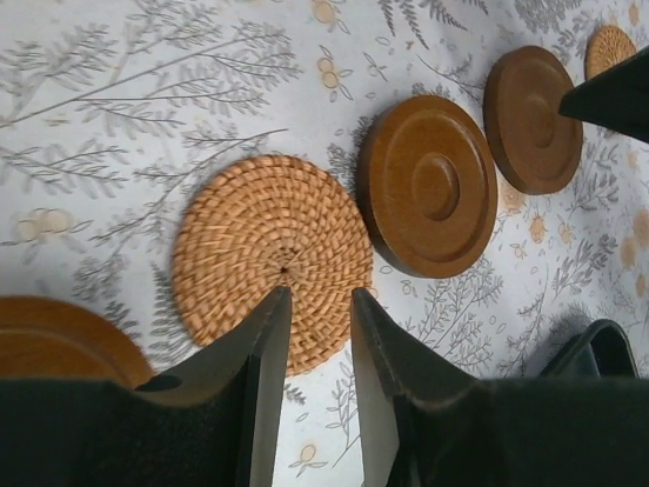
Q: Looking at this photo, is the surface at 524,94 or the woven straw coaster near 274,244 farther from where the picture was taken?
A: Of the surface at 524,94 and the woven straw coaster near 274,244, the camera is farther from the surface at 524,94.
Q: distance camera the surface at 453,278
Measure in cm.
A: The range from the camera to the surface at 453,278 is 29.2 cm.
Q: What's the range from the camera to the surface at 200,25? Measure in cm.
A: The camera sees the surface at 200,25 at a depth of 20.8 cm.
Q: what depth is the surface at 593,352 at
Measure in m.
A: The surface at 593,352 is at a depth of 0.376 m.
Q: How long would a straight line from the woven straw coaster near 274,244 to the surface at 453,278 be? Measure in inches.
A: The straight-line distance between the woven straw coaster near 274,244 and the surface at 453,278 is 5.1 in.
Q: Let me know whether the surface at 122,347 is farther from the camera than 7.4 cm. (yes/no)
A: yes
